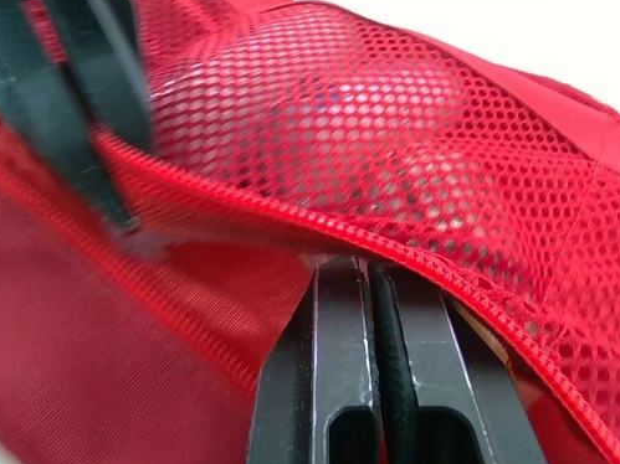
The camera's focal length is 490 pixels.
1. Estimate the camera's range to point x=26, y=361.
It's 0.100 m away.
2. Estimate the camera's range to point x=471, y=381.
It's 0.061 m away.
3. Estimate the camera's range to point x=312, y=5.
It's 0.154 m away.
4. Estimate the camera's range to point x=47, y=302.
It's 0.106 m away.
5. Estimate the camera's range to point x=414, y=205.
It's 0.099 m away.
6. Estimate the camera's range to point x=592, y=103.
It's 0.144 m away.
